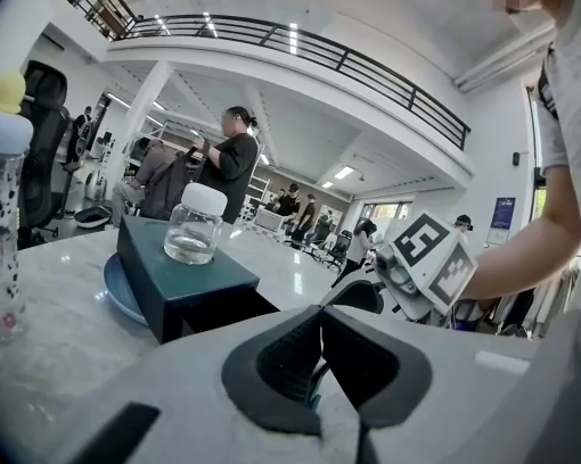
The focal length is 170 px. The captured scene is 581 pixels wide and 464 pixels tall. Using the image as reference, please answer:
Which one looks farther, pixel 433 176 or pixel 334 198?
pixel 334 198

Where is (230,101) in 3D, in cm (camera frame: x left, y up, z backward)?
(135.9, 271.8, -307.4)

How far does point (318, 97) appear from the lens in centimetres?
182.3

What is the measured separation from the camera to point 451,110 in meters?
1.922

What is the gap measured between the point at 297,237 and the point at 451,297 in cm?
464.6

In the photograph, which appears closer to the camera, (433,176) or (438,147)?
(438,147)

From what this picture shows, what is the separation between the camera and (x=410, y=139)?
1853 millimetres

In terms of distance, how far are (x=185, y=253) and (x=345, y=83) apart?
2600mm

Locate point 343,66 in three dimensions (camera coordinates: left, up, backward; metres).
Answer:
(-0.715, 2.563, -1.904)

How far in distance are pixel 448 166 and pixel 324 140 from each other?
2.490 meters

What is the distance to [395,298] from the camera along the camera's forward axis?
15.2 cm

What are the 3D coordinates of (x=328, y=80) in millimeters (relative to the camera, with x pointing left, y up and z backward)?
(-419, 1953, -1708)

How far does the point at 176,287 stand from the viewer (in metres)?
0.181

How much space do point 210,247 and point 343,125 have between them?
3.120 metres

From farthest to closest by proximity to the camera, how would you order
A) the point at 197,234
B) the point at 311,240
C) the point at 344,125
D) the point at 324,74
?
the point at 311,240 → the point at 344,125 → the point at 324,74 → the point at 197,234

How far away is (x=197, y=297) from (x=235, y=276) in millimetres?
81

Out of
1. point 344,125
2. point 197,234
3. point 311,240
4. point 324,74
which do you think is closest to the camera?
point 197,234

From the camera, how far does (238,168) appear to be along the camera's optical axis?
1.064 m

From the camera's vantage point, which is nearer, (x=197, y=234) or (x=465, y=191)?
(x=197, y=234)

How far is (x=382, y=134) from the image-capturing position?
1932mm

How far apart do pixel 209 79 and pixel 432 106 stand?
4041 mm

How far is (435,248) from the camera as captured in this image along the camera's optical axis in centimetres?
12.1

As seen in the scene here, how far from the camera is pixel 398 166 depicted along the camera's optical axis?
3.052m
